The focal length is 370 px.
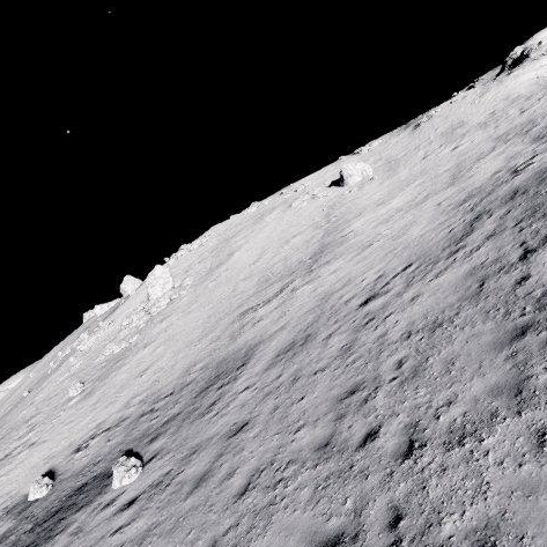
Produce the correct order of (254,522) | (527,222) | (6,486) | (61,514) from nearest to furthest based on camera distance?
1. (254,522)
2. (527,222)
3. (61,514)
4. (6,486)

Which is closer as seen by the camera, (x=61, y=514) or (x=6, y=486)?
(x=61, y=514)

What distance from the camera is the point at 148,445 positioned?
49.3ft

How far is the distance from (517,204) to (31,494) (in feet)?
78.6

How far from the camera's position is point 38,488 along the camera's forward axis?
17.0 metres

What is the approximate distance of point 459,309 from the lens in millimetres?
10330

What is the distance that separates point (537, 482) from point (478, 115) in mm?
40212

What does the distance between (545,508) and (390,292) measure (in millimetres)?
9703

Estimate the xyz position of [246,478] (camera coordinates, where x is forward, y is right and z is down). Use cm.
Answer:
(941, -65, 495)

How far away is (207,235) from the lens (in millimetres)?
50359

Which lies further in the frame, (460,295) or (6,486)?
(6,486)

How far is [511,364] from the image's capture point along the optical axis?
741 cm

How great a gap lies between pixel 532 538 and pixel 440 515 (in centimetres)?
123

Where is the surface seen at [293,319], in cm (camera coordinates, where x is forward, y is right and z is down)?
(1816, 96, 219)

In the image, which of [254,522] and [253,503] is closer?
[254,522]

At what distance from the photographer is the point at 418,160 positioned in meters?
33.6

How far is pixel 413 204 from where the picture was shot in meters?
23.9

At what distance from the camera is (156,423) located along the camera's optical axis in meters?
16.7

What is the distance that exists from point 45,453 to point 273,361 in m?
16.4

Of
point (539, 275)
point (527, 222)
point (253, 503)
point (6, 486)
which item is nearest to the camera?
point (253, 503)

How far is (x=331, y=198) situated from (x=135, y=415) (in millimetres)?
26823

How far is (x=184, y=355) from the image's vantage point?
2337 centimetres

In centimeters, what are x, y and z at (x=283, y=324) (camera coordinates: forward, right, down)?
(1837, 52, 244)
